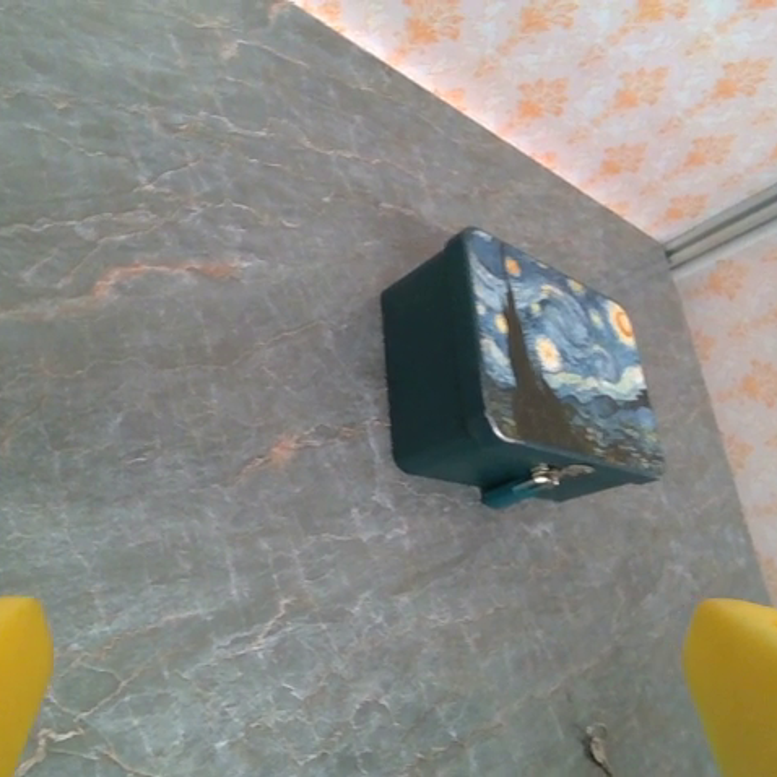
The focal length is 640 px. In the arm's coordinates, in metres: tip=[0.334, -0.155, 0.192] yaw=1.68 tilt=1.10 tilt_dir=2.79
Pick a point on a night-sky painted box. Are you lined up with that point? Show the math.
Night-sky painted box: at (519, 390)
Going straight down, the gripper lands at: (26, 680)
Error right in the picture ~ 0.190 m
Error up in the picture ~ 0.140 m
Picture right, in the arm's axes = (cos(yaw), sin(yaw)) = (cos(1.68), sin(1.68)) = (-0.109, 0.994)
Picture up, in the arm's axes = (-sin(yaw), cos(yaw)) = (-0.994, -0.109)
Move = error right * picture right + error up * picture up = 0.190 * (-0.109, 0.994) + 0.140 * (-0.994, -0.109) = (-0.160, 0.174) m
Goal = tip + move = (0.334, -0.155) + (-0.160, 0.174) = (0.174, 0.019) m
Distance to move = sqrt((-0.160)**2 + 0.174**2) = 0.236 m
Lined up (within 0.02 m)? 0.236 >= 0.02, so no
